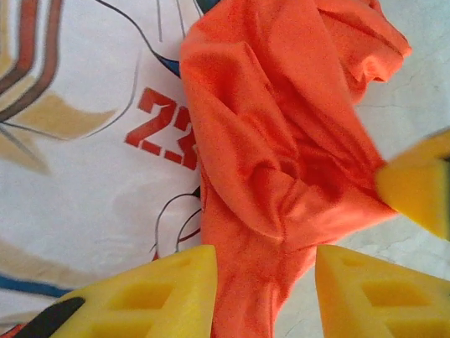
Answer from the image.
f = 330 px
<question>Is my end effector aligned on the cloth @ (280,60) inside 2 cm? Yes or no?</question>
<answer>no</answer>
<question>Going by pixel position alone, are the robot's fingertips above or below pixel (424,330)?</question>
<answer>above</answer>
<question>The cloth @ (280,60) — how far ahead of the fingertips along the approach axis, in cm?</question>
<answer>9.0 cm</answer>
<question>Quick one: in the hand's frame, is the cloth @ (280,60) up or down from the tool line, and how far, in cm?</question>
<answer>3.6 cm up</answer>
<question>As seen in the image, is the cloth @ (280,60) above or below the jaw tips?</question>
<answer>above</answer>
